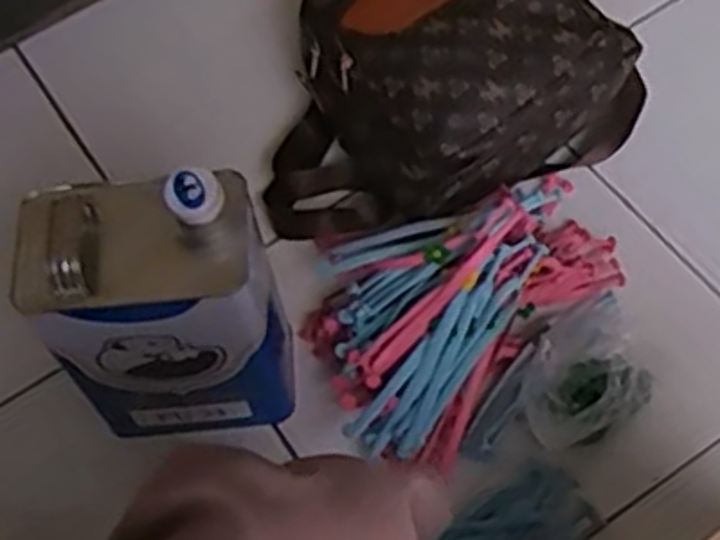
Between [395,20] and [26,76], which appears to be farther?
[26,76]

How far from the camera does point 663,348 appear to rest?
2.901ft

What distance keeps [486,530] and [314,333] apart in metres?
0.230

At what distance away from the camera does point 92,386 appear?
0.793 m

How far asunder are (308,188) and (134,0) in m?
0.333

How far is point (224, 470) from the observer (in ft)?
1.420

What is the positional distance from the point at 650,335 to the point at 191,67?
604 mm

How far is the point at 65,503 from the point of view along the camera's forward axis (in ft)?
3.185

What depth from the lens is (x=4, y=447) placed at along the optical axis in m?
0.926

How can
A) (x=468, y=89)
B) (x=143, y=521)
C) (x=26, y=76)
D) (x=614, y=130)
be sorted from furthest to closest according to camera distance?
(x=26, y=76) > (x=614, y=130) > (x=468, y=89) > (x=143, y=521)

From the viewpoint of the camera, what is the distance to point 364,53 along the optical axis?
0.916 meters

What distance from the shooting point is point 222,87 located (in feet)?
3.917

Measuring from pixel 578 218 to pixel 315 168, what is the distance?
25.5 centimetres

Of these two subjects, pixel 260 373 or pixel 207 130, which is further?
pixel 207 130

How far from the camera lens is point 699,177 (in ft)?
3.202

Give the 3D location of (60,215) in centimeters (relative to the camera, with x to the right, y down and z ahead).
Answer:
(-21.2, -3.9, 72.6)

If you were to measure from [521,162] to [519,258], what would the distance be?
0.378ft

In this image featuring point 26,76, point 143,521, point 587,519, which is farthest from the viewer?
point 26,76

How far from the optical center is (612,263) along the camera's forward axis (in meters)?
0.926

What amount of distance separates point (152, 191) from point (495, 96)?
0.314m

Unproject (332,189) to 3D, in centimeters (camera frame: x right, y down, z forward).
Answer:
(-2.7, -7.7, 99.2)

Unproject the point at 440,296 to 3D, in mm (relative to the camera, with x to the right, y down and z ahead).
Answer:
(66, 22, 847)

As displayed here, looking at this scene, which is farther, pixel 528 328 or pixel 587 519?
pixel 528 328
